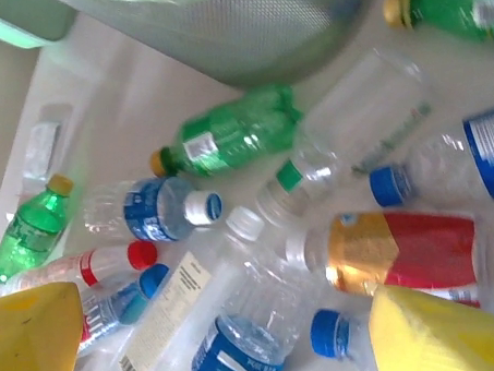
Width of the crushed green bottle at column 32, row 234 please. It measures about 61 millimetres.
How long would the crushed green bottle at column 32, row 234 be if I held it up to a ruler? Best guess, 156 millimetres.
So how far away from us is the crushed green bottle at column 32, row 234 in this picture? I'd estimate 532 millimetres.
